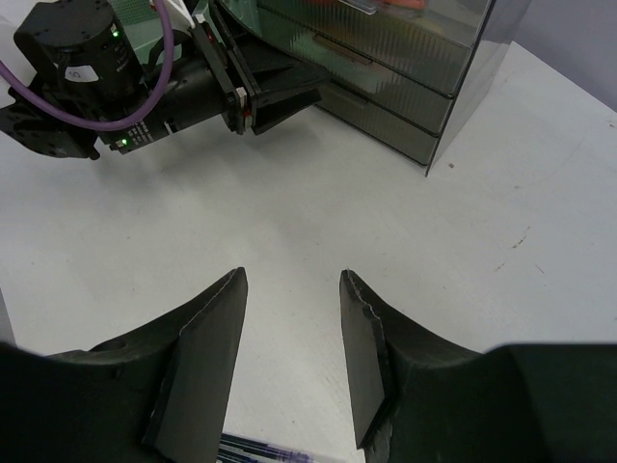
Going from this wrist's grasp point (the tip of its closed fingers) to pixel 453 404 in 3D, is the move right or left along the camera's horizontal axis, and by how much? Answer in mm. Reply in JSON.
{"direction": "right", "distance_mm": 23}

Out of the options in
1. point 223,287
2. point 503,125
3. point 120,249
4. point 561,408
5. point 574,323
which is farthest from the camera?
point 503,125

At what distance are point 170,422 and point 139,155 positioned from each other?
0.446 meters

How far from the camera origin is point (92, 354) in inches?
2.66

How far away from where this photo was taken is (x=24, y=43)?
26.2 centimetres

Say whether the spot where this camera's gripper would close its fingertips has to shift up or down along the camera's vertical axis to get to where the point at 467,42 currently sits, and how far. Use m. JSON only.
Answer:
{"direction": "up", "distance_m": 0.164}

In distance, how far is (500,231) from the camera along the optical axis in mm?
388

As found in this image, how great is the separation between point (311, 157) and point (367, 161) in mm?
65

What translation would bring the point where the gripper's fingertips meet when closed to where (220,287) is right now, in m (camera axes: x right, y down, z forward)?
(-0.022, 0.000, -0.029)

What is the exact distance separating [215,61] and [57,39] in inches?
4.41

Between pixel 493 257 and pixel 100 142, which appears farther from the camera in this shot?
pixel 100 142

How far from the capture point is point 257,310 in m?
0.362

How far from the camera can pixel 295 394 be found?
0.327 meters

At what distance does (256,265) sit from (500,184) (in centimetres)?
28.0

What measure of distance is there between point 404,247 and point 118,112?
29.0 centimetres

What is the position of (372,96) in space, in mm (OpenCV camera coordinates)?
(67, -148, 396)

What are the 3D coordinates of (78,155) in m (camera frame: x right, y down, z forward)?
(-0.210, -0.074, 0.341)

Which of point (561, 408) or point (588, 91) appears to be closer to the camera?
point (561, 408)

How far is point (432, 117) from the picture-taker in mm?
362

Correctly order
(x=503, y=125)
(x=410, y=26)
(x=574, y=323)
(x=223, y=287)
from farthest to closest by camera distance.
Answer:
(x=503, y=125) → (x=574, y=323) → (x=410, y=26) → (x=223, y=287)

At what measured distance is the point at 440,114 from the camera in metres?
0.354

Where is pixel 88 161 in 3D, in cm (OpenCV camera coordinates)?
(-26.8, -9.2, 45.5)

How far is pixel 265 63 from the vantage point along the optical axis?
338mm

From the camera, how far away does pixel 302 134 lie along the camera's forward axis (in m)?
0.458

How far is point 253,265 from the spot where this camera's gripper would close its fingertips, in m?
0.240

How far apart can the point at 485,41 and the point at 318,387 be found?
314mm

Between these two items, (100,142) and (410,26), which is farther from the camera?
(100,142)
